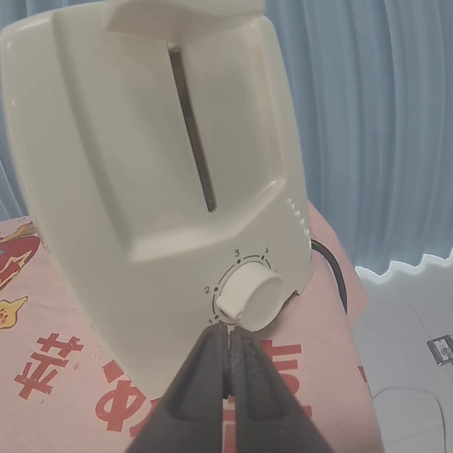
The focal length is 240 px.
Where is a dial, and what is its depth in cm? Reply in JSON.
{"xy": [245, 291], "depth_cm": 8.9}
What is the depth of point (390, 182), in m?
0.86
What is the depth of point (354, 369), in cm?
9.4
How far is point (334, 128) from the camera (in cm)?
79.2
